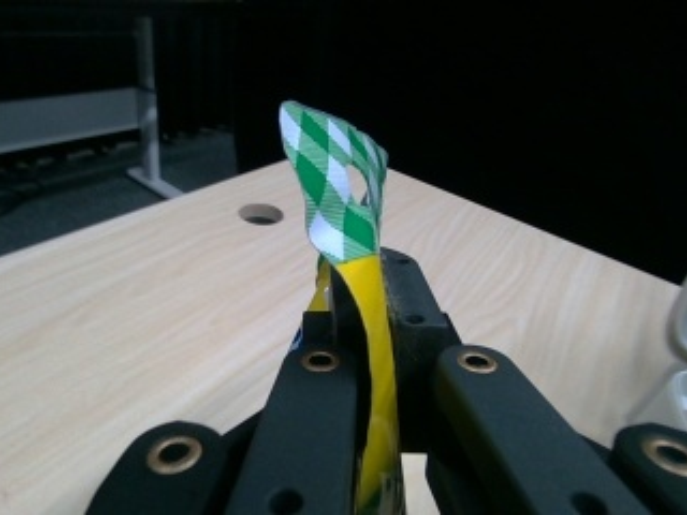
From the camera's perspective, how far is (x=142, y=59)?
1661 mm

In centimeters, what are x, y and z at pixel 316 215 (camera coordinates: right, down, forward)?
(-0.5, -0.7, 7.9)

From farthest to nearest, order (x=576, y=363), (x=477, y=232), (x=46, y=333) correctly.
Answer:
1. (x=477, y=232)
2. (x=576, y=363)
3. (x=46, y=333)

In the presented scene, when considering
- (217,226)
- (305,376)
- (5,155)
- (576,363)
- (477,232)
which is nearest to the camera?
(305,376)

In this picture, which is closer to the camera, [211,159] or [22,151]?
[22,151]

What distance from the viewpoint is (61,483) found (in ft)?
0.777

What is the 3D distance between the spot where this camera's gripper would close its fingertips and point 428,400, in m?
0.038

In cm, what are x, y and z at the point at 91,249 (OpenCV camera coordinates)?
(-22.6, -0.7, 40.7)

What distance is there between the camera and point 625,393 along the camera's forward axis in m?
0.375

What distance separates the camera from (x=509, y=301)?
0.456m

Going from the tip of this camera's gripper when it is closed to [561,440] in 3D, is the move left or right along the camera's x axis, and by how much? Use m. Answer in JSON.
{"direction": "right", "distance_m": 0.019}

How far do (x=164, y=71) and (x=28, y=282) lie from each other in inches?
82.83

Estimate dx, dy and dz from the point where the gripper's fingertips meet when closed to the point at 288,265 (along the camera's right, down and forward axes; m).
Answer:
(-0.059, 0.001, 0.329)

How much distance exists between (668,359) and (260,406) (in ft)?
1.199

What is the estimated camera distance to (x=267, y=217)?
1.678 ft

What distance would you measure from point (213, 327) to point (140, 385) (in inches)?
2.81

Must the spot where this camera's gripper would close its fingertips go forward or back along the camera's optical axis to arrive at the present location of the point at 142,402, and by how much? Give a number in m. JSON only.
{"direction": "forward", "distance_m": 0.175}

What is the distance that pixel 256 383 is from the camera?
317 mm

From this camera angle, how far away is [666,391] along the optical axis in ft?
0.764

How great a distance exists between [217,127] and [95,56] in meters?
0.998

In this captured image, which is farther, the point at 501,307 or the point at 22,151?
the point at 22,151

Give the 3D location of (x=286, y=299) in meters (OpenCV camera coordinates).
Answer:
(-0.049, 0.036, 0.398)

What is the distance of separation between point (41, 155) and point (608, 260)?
218.5 centimetres

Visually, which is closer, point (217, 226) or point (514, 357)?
point (514, 357)

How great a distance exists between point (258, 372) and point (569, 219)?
0.811 m

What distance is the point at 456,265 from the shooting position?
1.623 ft

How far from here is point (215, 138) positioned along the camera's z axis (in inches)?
98.17
